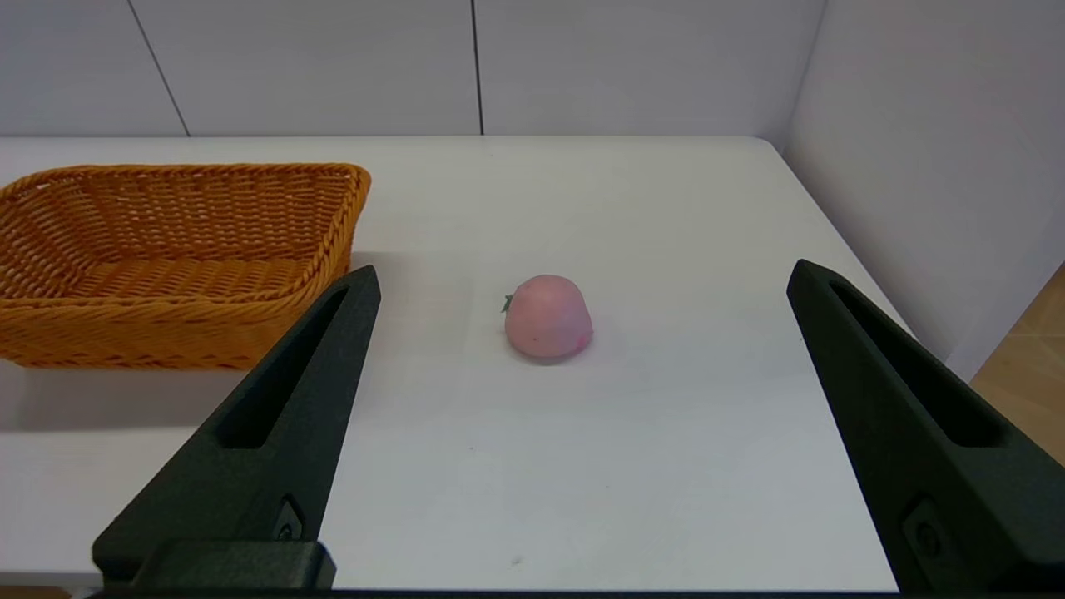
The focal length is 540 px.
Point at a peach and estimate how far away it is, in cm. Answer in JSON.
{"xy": [548, 316], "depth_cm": 35.3}
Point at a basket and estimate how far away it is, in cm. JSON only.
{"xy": [175, 250], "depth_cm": 47.8}
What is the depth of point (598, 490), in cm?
30.3
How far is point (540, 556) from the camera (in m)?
0.28
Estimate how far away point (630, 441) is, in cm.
32.9
